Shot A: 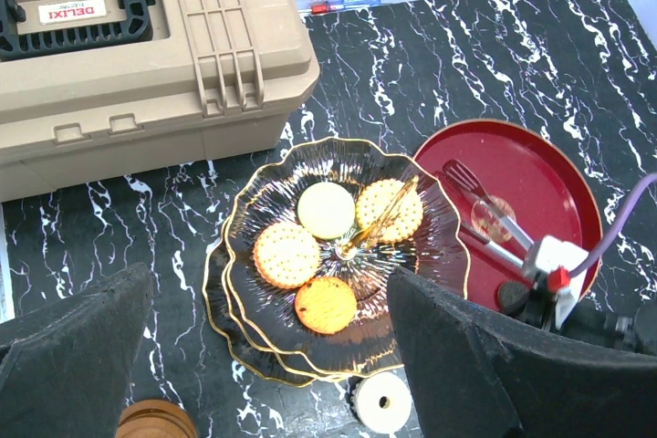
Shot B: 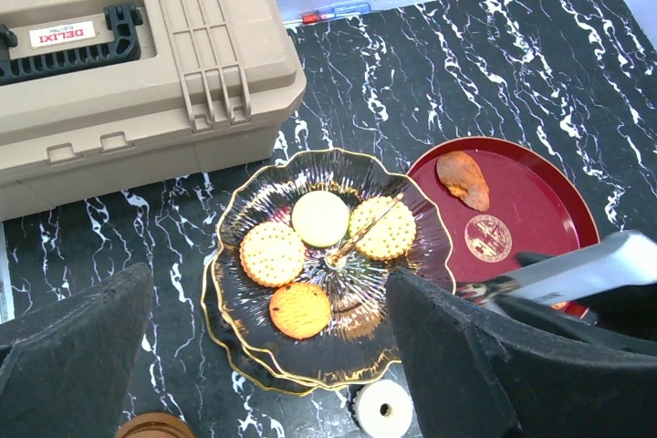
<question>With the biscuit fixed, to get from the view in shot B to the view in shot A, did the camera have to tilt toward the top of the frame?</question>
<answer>no</answer>
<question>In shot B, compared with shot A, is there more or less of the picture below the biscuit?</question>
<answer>less</answer>
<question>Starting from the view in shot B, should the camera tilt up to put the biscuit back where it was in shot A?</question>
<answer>no</answer>
